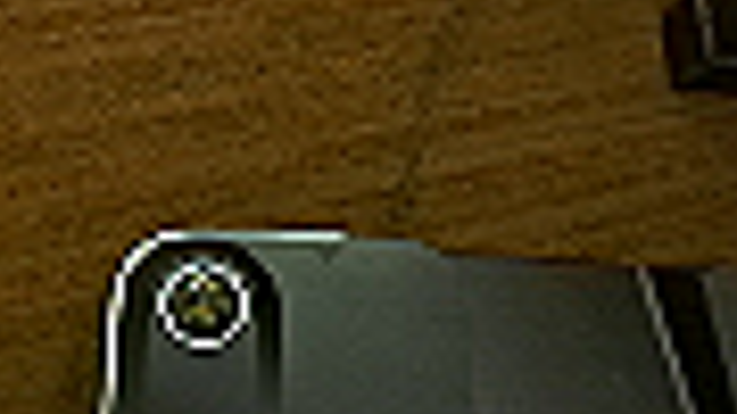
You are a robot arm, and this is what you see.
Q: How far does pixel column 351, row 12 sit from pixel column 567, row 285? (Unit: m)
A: 0.457 meters
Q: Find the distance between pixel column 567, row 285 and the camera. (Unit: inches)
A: 22.4 inches
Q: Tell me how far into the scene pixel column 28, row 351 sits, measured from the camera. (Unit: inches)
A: 26.9 inches
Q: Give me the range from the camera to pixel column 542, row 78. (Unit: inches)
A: 36.3 inches
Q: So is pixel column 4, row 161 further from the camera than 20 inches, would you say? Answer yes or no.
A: Yes
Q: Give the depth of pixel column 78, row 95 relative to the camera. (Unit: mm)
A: 762 millimeters
